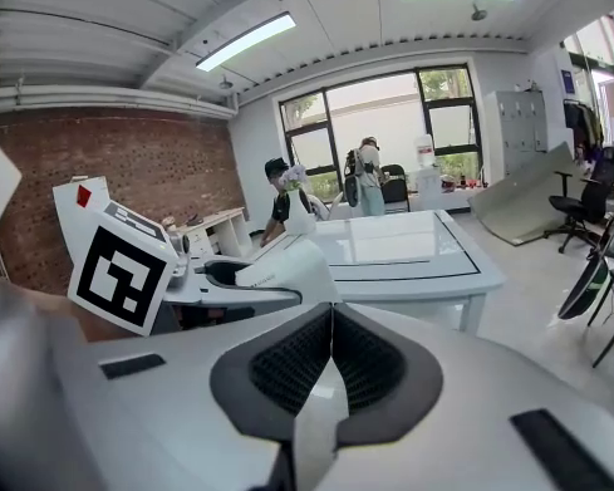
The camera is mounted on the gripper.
**Question:** Find the depth of point [432, 269]. Roughly is fine. Tell me briefly.
**Answer:** Close to 0.4 m.

**Question:** Find the depth of point [180, 107]. Roughly is fine. Tell me briefly.
**Answer:** Close to 2.2 m.

**Question:** Find the depth of point [340, 227]. Roughly is fine. Tell me briefly.
**Answer:** Close to 0.9 m.

